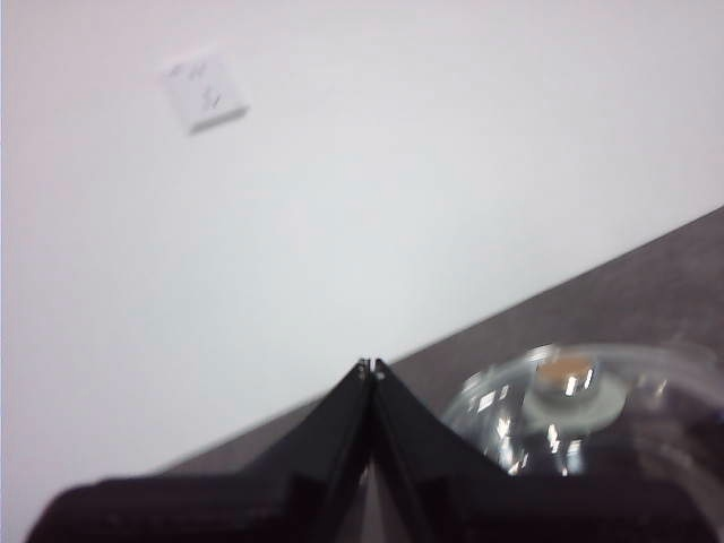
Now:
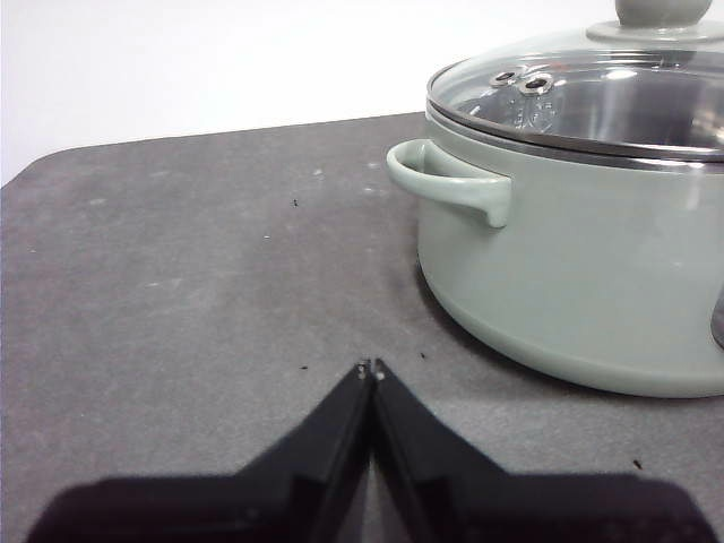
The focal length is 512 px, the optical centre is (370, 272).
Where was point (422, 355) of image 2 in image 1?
out of view
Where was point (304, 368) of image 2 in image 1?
out of view
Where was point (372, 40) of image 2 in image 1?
[342, 318]
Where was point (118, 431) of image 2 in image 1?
out of view
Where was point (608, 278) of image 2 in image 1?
out of view
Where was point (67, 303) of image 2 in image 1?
out of view
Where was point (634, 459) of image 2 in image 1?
out of view
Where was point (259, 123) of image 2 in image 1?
[266, 413]
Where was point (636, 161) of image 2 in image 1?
out of view
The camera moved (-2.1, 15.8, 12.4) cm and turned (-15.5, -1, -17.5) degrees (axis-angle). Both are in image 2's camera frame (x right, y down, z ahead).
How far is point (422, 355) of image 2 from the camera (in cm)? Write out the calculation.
Match in image 1: out of view, so can't triangulate
Depth ~ 31.2 cm
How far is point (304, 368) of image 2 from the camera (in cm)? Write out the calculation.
Match in image 1: out of view, so can't triangulate
Depth ~ 30.8 cm
